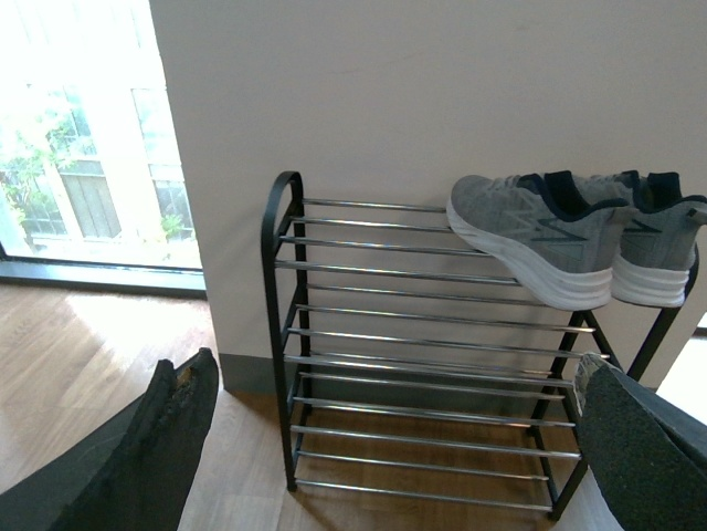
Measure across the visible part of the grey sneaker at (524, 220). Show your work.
Physical size ~ 18.2 cm
Edge pixels: (455, 186), (610, 264)
Size in the image = sqrt((610 - 455)**2 + (264 - 186)**2) = 174 px
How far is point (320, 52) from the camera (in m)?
0.55
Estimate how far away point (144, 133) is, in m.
1.18
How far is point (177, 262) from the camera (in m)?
1.39
